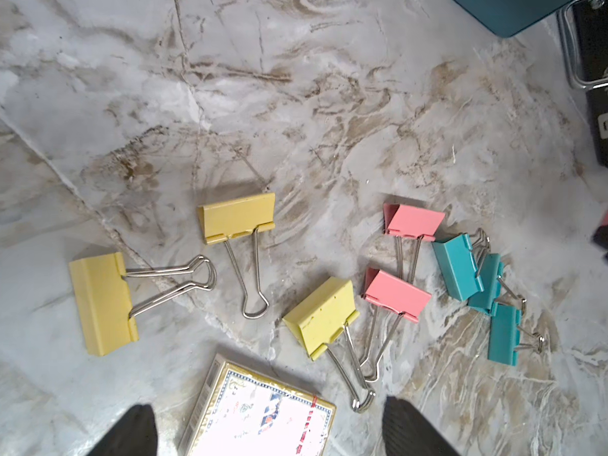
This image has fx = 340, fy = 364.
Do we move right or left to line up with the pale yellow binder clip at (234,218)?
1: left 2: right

1

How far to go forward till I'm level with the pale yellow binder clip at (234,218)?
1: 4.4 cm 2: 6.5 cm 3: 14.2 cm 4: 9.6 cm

3

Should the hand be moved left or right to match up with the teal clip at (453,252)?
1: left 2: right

2

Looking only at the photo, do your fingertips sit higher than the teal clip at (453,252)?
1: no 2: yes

1

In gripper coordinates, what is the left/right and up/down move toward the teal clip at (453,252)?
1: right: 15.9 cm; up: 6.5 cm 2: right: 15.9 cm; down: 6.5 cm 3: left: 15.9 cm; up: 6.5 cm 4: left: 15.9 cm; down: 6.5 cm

2

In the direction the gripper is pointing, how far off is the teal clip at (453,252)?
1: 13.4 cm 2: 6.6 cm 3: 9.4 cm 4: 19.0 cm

4

